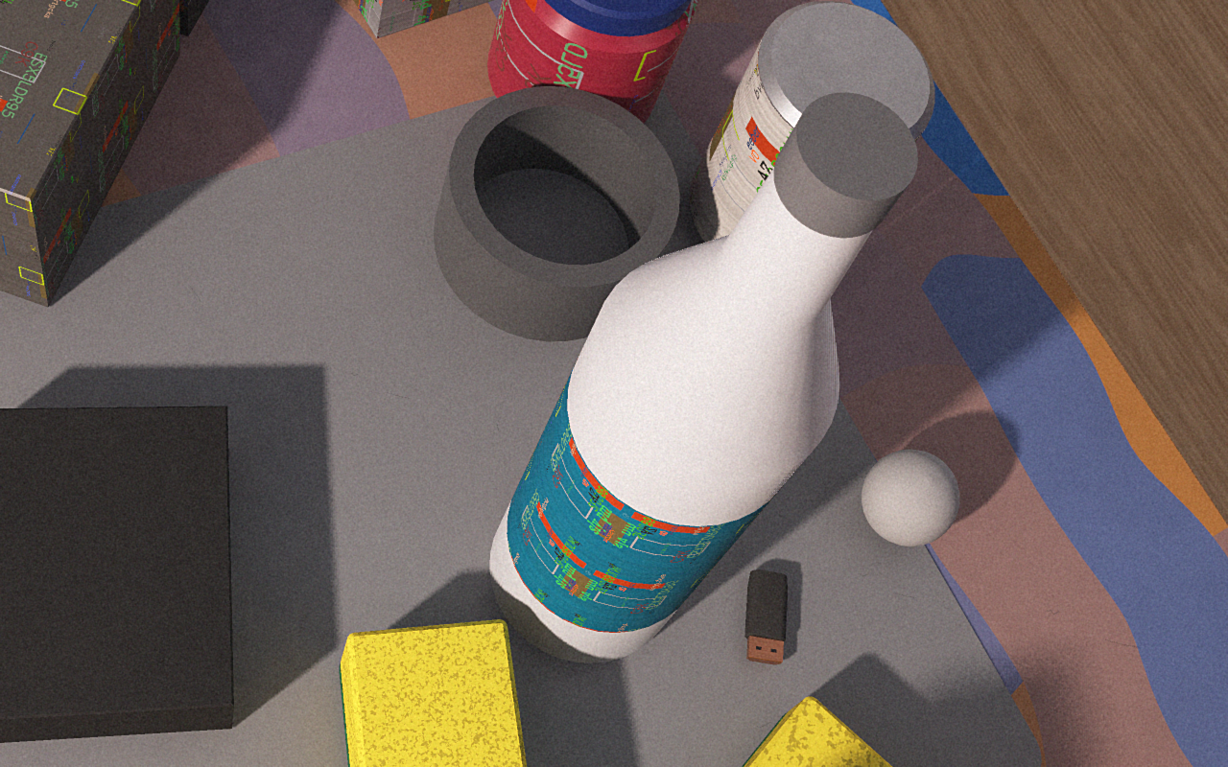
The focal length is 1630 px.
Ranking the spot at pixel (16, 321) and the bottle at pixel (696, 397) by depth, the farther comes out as the spot at pixel (16, 321).
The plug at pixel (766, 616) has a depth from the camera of 64.3cm.
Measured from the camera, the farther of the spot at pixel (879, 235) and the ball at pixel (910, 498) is the spot at pixel (879, 235).
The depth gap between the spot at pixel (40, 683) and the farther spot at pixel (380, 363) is 11.7cm.
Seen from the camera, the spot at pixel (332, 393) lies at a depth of 65.1cm.
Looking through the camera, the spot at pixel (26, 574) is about 55.9cm away.
